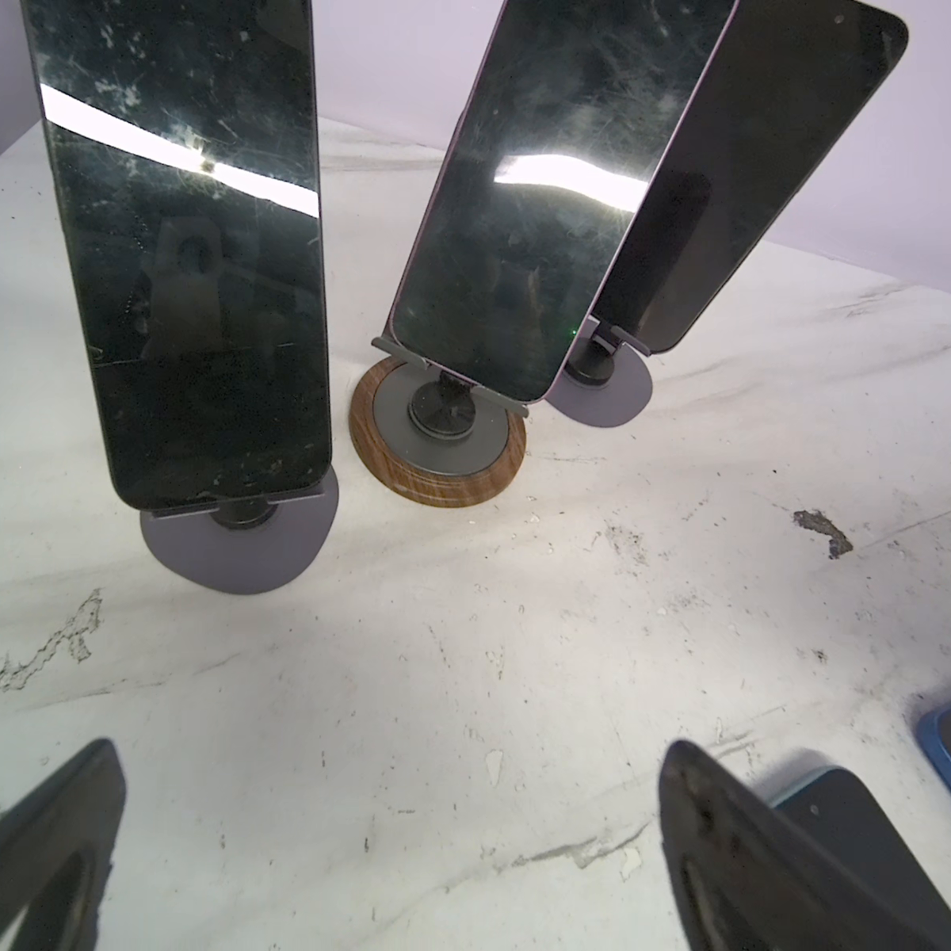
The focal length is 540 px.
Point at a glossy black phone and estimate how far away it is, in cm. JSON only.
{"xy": [592, 70], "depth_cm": 18.3}
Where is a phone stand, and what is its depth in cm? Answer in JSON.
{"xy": [243, 546], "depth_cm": 23.2}
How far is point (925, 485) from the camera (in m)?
0.32
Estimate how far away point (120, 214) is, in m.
0.15
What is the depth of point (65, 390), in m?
0.26
